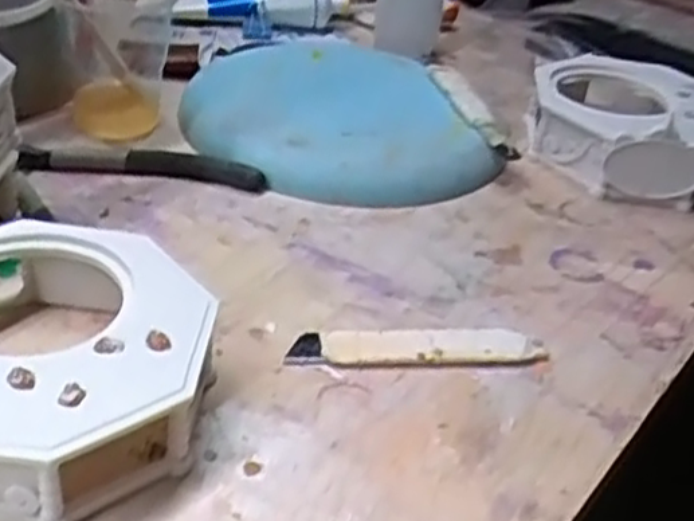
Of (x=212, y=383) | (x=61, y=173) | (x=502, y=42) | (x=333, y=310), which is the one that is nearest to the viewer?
(x=212, y=383)

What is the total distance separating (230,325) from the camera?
365mm

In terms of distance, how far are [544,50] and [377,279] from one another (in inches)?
12.47

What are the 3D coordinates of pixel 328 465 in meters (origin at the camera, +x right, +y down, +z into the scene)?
(-0.006, 0.069, 0.310)

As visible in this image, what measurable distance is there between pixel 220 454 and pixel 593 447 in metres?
0.134

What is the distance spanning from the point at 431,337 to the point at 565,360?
55 mm

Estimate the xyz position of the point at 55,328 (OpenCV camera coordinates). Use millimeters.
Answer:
(-115, 27, 355)

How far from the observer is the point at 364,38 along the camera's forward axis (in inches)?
26.34

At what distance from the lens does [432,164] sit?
0.466 m

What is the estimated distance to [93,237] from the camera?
1.117ft

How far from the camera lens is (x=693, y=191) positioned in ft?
1.606

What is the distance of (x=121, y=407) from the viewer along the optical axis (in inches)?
10.63

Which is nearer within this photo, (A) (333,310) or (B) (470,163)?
(A) (333,310)

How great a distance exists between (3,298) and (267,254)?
11.7 cm

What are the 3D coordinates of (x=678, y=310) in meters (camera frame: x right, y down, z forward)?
(0.147, 0.022, 0.414)

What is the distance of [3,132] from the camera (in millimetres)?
382

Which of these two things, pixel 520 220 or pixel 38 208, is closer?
pixel 38 208

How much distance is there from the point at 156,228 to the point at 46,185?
62 millimetres

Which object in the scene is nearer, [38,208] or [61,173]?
[38,208]

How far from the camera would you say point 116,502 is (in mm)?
283

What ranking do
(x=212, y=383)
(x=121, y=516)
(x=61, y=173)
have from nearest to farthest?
(x=121, y=516)
(x=212, y=383)
(x=61, y=173)

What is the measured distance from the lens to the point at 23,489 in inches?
10.37

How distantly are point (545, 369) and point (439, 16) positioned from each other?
1.182 feet
